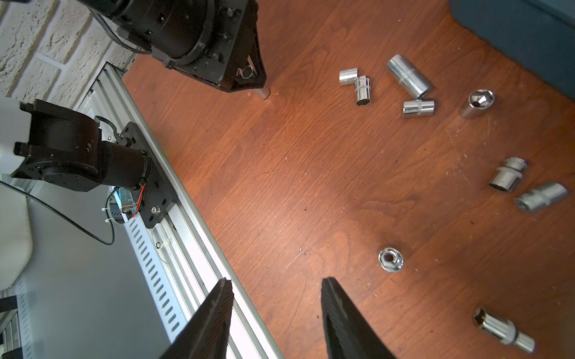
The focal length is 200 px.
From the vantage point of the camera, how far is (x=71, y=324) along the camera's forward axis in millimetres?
359

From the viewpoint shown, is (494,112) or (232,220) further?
(232,220)

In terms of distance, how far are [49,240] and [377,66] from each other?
26.88 inches

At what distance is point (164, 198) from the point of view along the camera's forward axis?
0.309 m

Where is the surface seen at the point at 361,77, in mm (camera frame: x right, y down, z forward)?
(87, -100, 215)

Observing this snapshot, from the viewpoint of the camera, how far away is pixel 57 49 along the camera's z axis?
16.08 inches

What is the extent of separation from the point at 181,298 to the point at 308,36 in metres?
0.371

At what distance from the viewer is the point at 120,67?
1.545ft

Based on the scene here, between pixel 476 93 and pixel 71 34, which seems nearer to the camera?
pixel 476 93

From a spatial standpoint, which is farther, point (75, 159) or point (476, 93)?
point (75, 159)

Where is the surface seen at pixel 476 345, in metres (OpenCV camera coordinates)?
(0.157, 0.125, 0.160)

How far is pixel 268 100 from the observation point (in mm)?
276

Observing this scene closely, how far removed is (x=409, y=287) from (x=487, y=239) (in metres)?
0.072

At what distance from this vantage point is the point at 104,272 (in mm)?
346

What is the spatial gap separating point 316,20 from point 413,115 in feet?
0.569

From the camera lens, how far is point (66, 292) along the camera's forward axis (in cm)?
37.9

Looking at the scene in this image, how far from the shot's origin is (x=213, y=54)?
0.552ft
